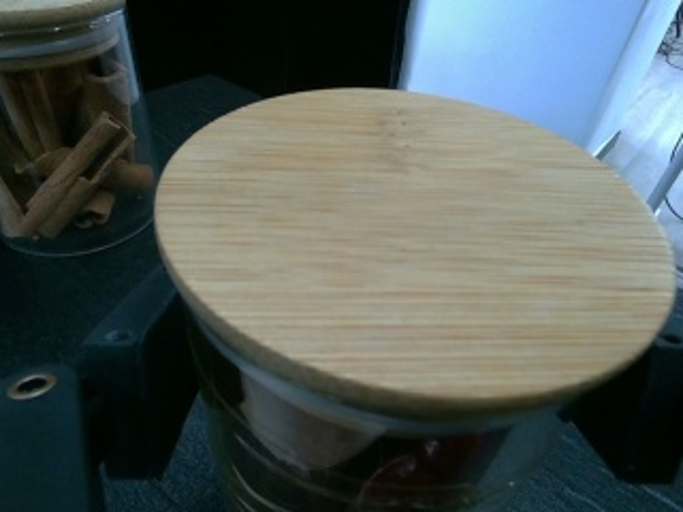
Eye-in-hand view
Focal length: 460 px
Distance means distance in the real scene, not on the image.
Give an estimate of the distance between the point at (295,65) and the point at (575,67).
Answer:
About 0.89 m.
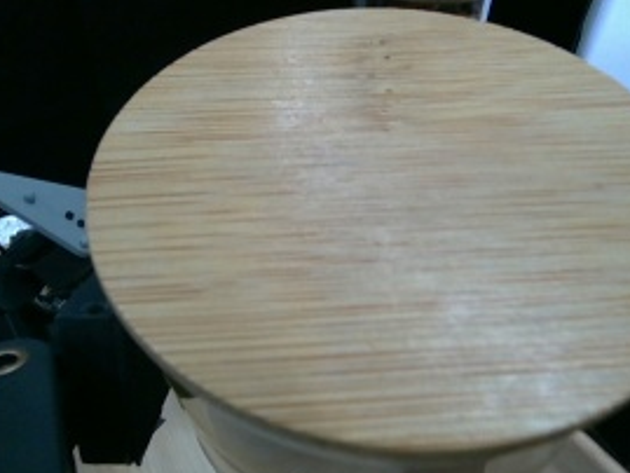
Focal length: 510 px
Give an estimate of the distance between the point at (603,5) and the point at (612,26).
Answer:
About 0.07 m.
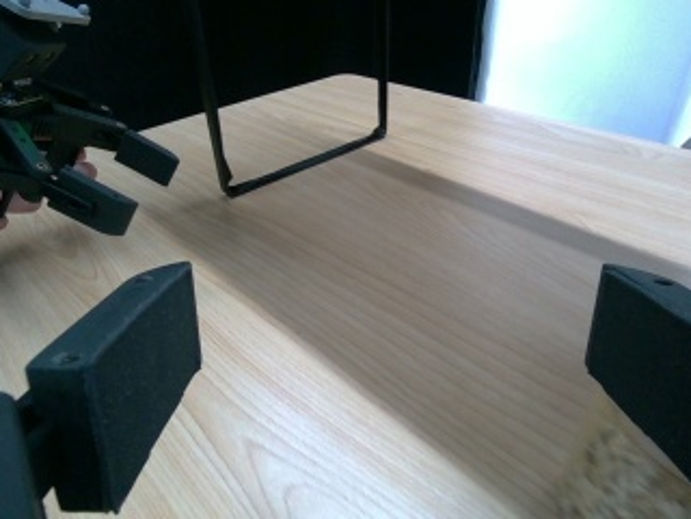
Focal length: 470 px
Give an estimate of the distance between the point at (98,81) and the point at (566,68).
Answer:
About 1.51 m.
